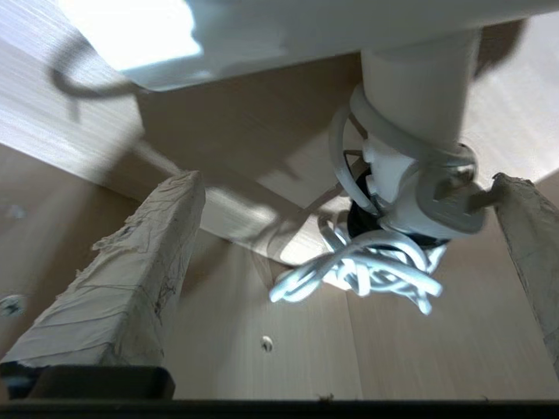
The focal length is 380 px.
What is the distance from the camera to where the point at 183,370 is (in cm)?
16.8

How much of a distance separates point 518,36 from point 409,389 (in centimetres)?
18.4

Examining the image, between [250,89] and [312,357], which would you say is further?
[312,357]

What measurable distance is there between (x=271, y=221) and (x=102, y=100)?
3.88 inches

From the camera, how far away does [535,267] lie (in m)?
0.09

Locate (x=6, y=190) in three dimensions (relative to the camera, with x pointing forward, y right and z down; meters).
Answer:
(0.159, -0.108, -0.008)

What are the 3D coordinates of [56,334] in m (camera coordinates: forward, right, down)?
(0.071, -0.040, 0.022)

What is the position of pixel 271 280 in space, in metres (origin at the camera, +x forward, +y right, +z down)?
(0.227, -0.004, 0.043)

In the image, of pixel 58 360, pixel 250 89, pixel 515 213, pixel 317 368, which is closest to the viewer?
pixel 58 360

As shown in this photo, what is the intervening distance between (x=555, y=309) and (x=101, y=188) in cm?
18.4

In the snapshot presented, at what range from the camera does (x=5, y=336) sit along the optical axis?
13.6 centimetres

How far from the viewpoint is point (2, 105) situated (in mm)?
149

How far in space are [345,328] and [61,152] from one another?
7.41 inches

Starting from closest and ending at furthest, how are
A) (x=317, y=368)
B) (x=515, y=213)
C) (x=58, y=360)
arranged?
(x=58, y=360) < (x=515, y=213) < (x=317, y=368)

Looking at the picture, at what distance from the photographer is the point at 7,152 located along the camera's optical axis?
6.50 inches

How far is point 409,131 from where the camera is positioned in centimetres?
10.9

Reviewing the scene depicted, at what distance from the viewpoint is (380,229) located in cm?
14.6

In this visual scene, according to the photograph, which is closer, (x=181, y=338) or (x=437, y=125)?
(x=437, y=125)

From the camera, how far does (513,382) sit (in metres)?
0.16

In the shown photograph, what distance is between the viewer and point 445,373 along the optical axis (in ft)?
0.63

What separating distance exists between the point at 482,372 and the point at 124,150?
0.20 m

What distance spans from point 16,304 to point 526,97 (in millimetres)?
218

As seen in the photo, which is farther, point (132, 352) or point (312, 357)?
point (312, 357)
